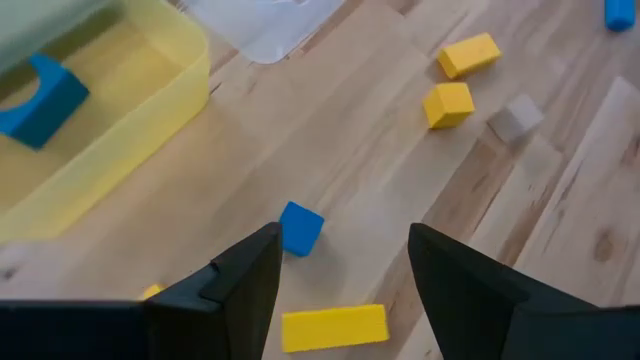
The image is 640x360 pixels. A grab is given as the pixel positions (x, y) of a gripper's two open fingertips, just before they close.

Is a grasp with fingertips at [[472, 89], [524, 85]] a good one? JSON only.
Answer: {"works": false, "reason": "misses"}

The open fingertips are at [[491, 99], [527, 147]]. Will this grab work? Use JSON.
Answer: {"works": true}

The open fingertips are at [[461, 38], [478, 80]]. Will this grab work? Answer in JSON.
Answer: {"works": true}

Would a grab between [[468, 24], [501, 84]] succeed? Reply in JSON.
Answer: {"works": true}

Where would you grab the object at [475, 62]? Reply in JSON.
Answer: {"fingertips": [[453, 39], [479, 79]]}

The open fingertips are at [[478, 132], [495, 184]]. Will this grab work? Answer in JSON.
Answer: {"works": false, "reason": "misses"}

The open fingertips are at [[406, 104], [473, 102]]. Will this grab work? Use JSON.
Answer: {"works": true}

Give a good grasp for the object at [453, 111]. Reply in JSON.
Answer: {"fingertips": [[442, 77], [463, 144]]}

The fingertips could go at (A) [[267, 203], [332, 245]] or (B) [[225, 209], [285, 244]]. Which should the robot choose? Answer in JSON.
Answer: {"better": "A", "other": "finger_hits_object"}

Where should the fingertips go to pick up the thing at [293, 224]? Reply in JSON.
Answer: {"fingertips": [[266, 214], [325, 251]]}

